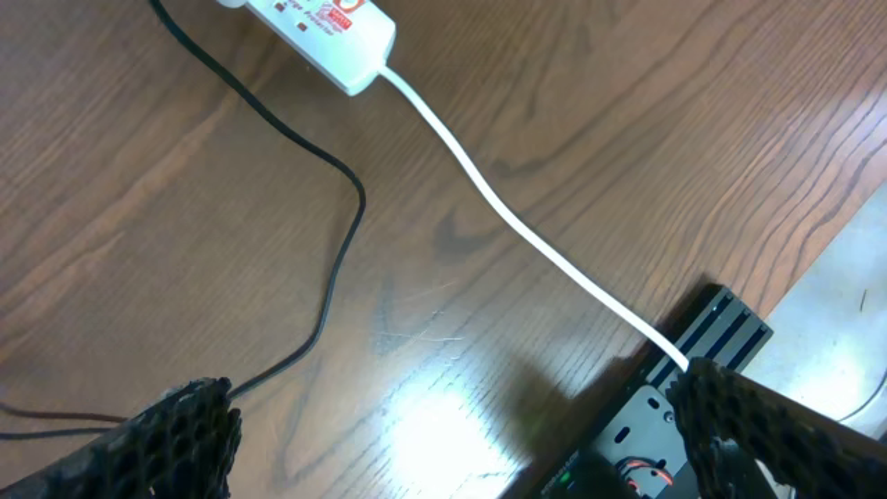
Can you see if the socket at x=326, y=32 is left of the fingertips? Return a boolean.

true

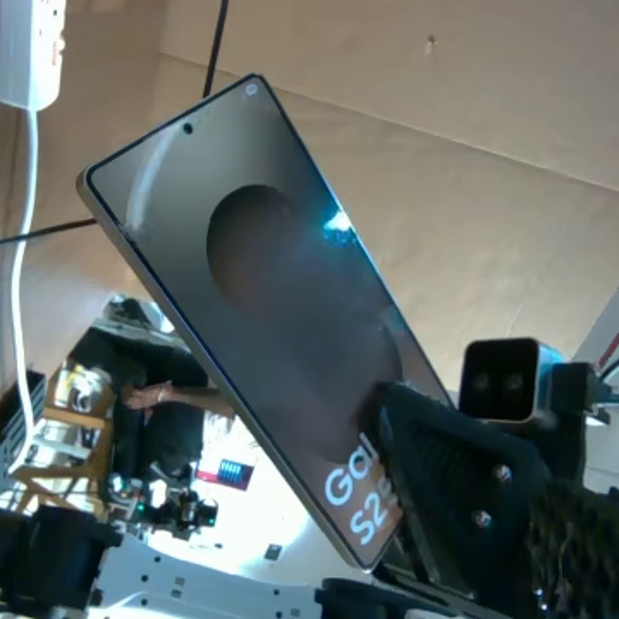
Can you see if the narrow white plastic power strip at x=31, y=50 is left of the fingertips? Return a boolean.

true

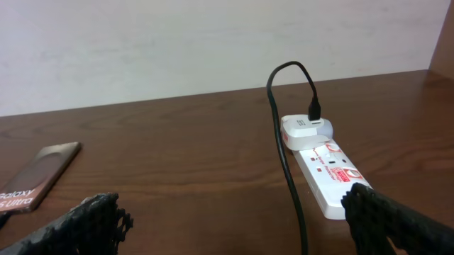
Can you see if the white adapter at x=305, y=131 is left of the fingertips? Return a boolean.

false

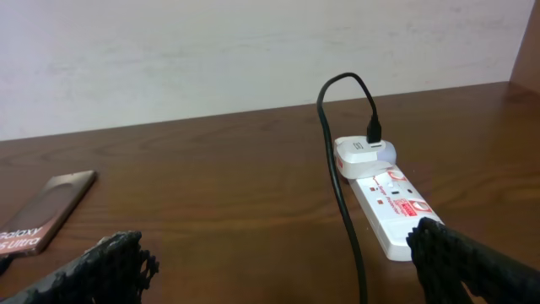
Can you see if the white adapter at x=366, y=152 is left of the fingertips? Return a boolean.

false

